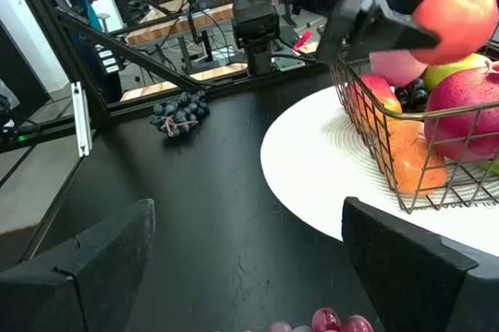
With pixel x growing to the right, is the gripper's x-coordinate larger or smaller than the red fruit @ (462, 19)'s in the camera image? Smaller
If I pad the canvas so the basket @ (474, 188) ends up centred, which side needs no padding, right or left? Left
